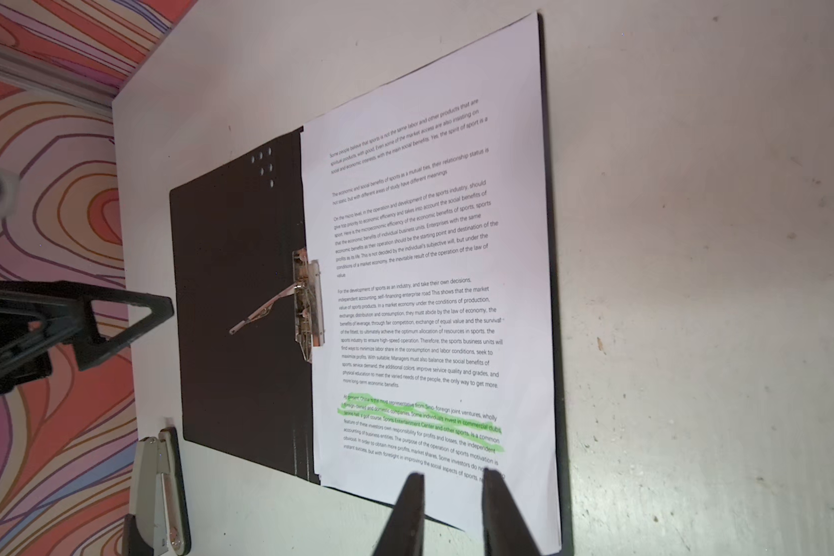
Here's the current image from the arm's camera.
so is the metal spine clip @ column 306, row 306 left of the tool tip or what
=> Yes
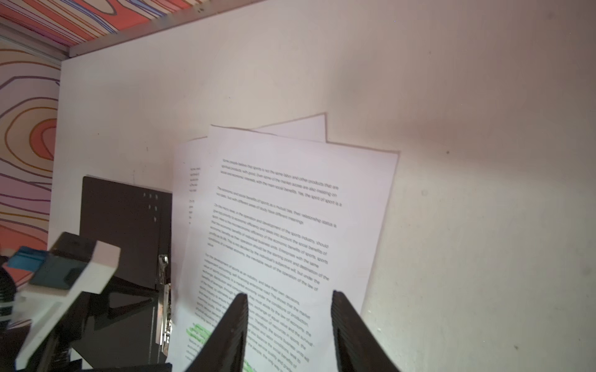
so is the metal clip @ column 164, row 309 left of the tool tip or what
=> Yes
